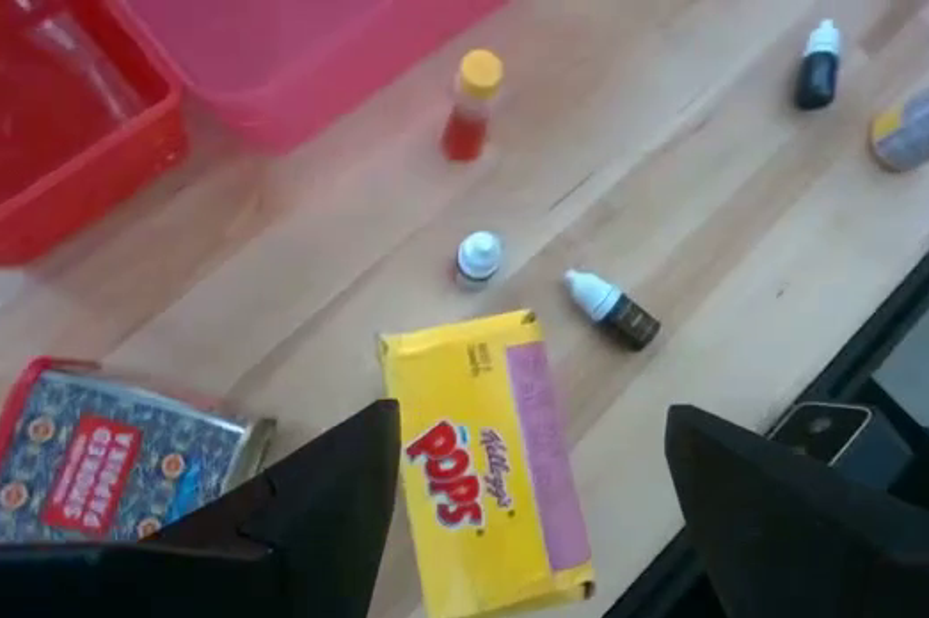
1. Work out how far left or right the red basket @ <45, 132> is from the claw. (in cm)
Estimate: 20.0 centimetres left.
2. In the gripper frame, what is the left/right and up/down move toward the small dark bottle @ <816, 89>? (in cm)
The sideways and vertical offset from the gripper's axis to the small dark bottle @ <816, 89> is 16.0 centimetres right and 6.9 centimetres up.
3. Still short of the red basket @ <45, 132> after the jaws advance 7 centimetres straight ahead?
yes
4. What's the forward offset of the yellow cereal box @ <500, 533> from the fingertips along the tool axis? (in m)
About 0.011 metres, forward only.
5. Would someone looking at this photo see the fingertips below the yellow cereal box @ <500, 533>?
No.
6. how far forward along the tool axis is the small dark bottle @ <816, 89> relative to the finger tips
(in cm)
I'd say 22.0 centimetres.
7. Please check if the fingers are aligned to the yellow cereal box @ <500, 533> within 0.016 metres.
no
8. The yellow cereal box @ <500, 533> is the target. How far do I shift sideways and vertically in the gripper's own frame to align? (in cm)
The gripper should go 0.6 centimetres left and 3.5 centimetres down.
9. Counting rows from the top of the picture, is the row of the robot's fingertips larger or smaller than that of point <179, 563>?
The row number is smaller for the robot's fingertips.
